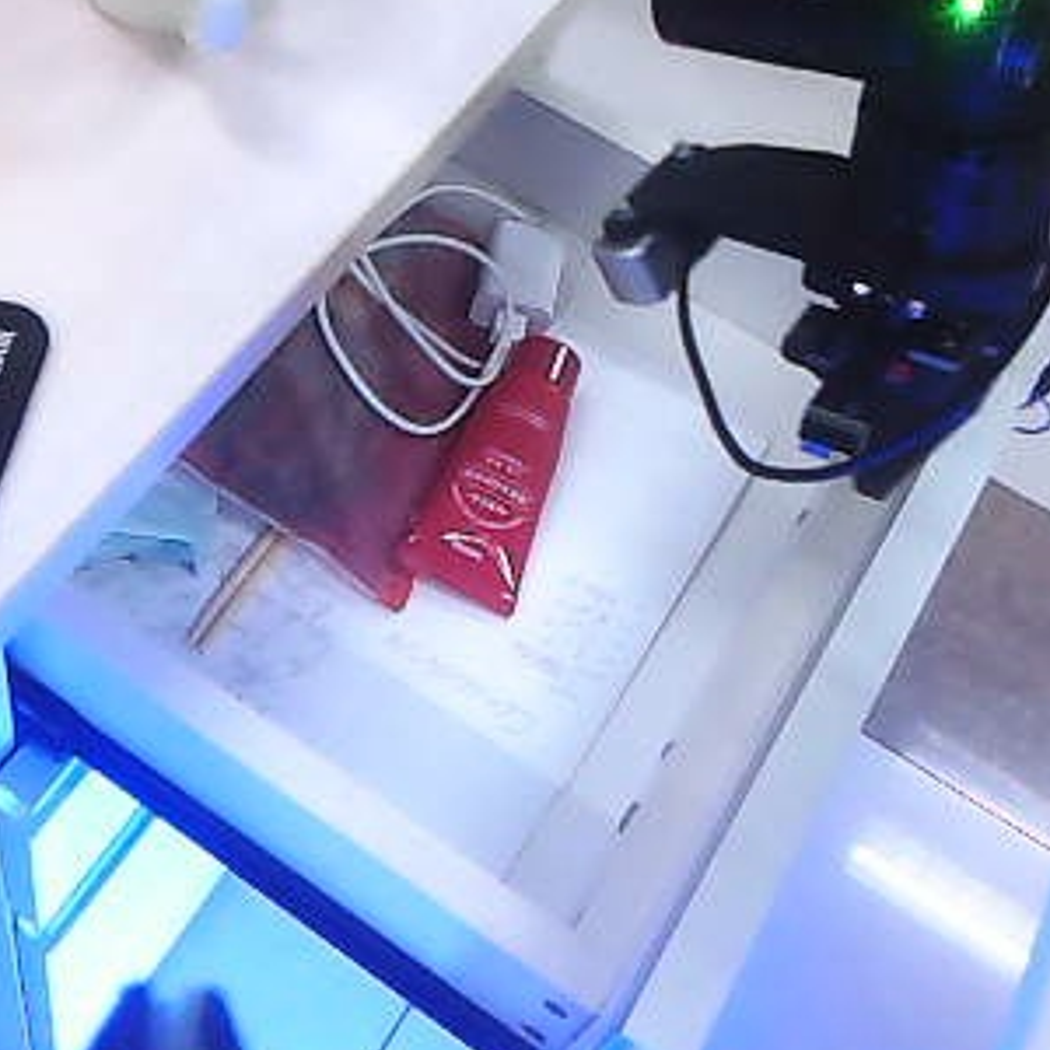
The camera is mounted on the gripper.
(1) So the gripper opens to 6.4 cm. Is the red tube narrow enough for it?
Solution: Yes.
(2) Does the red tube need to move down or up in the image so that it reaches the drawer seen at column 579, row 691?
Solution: Down.
